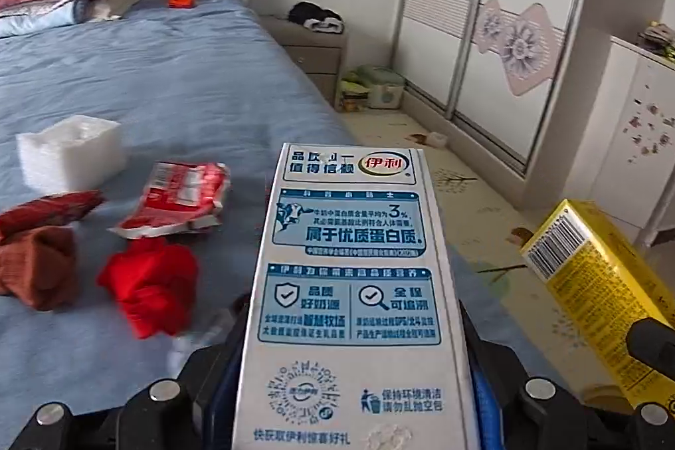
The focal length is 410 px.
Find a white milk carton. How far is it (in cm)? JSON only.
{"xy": [351, 318], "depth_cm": 9.2}
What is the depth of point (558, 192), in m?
1.509
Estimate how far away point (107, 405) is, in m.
0.167
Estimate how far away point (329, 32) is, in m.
1.730
